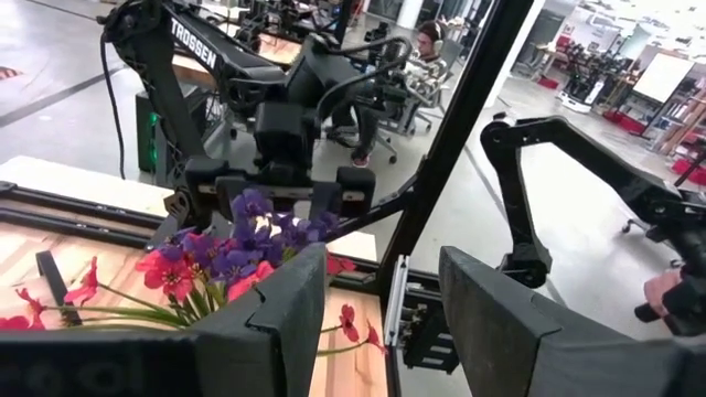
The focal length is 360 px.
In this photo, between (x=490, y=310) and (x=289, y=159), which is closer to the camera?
(x=490, y=310)

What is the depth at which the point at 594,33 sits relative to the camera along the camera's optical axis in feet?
15.81

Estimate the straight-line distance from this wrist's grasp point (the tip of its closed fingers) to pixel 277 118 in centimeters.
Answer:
25.4

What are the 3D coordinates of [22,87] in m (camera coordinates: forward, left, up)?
(2.533, 2.380, 0.812)

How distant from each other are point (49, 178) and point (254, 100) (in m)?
0.57

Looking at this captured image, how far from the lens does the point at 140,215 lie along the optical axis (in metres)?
0.66

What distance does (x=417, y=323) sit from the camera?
2.430 feet

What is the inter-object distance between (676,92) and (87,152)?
6124 mm

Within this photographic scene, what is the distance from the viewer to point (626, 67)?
472.3cm

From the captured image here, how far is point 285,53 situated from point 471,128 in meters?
1.58

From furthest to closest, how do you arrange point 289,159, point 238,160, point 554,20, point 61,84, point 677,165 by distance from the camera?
point 554,20 → point 677,165 → point 61,84 → point 238,160 → point 289,159

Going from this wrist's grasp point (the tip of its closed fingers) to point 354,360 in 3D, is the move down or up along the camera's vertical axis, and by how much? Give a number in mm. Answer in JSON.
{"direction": "down", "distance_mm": 233}

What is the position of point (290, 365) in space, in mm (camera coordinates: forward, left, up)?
(70, 13, -33)

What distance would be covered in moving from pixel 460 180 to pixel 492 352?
338.0 centimetres

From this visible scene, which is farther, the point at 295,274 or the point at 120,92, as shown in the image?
the point at 120,92

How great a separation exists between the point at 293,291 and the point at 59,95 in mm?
3402

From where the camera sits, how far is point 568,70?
505.2 cm

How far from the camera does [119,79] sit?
9.909 feet

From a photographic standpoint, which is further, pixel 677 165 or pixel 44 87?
pixel 677 165

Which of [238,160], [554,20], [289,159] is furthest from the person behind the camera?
[554,20]

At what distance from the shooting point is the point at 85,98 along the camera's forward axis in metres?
2.65

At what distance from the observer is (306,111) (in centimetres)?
33.9

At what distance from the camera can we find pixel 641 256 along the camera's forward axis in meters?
3.01

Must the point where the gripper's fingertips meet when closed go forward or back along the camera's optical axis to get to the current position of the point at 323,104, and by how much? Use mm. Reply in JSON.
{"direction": "forward", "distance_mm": 261}

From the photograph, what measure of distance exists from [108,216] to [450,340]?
70.2cm

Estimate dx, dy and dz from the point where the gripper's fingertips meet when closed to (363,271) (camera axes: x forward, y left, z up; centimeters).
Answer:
(59.5, -0.6, -12.0)

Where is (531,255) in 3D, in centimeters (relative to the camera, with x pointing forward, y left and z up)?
(65.2, -32.3, -9.9)
